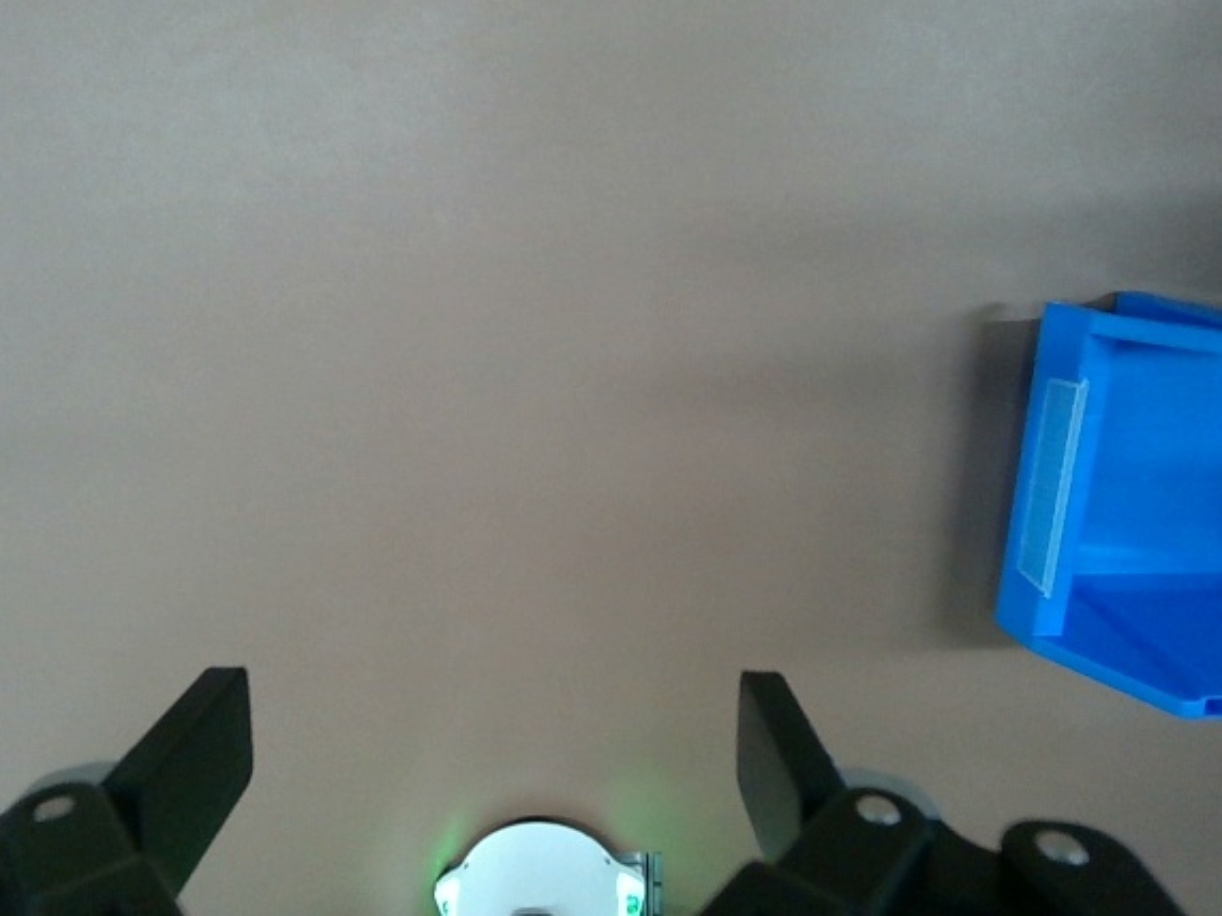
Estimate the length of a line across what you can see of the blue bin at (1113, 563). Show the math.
Actual size ~ 24.8 cm
Opposite edges: (1111, 311), (1111, 685)
Size in the image = 685 - 311 = 374 px
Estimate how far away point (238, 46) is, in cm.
55.6
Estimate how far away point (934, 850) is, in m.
0.100
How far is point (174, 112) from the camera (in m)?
0.570
